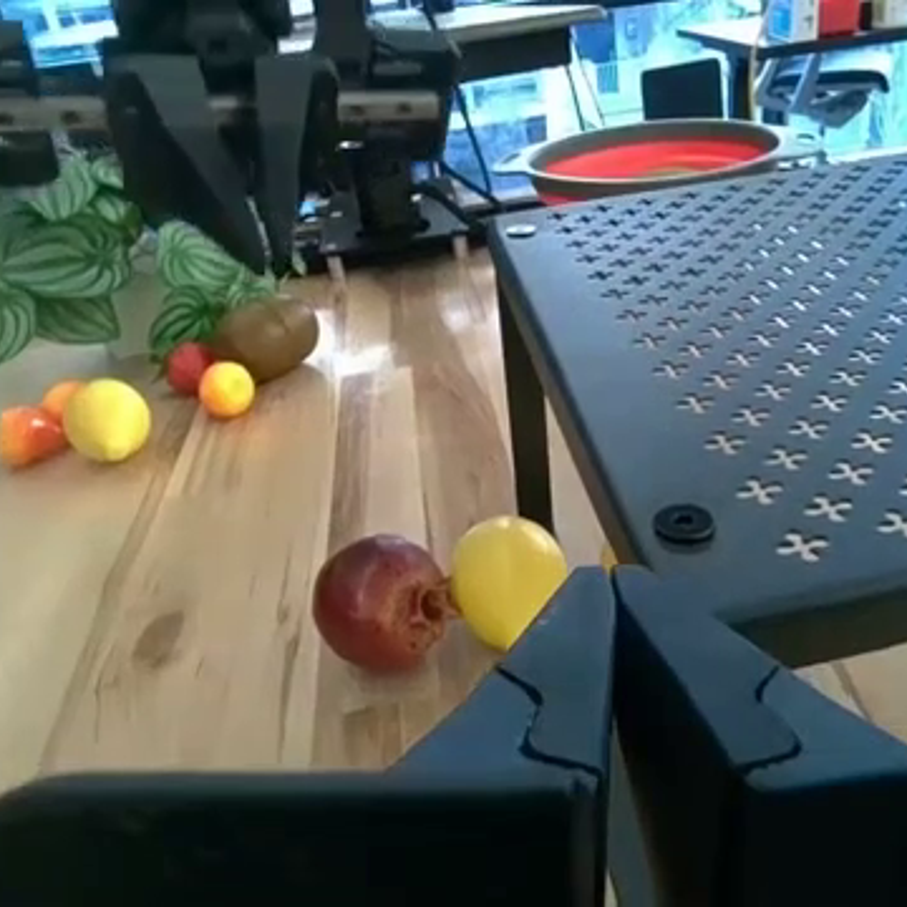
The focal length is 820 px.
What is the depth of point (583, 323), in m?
0.194
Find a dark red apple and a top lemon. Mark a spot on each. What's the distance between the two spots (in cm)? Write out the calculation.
Dark red apple: at (384, 608), depth ≈ 27.9 cm
Top lemon: at (104, 414), depth ≈ 45.7 cm
Difference across the image ≈ 20.7 cm
Depth difference = 45.7 − 27.9 = 17.8 cm
Distance = √(difference across the image² + depth difference²) = √(20.7² + 17.8²) = 27.3 cm
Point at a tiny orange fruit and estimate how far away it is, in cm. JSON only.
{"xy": [228, 389], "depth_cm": 49.6}
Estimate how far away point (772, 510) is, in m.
0.128
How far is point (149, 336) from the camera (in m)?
0.546
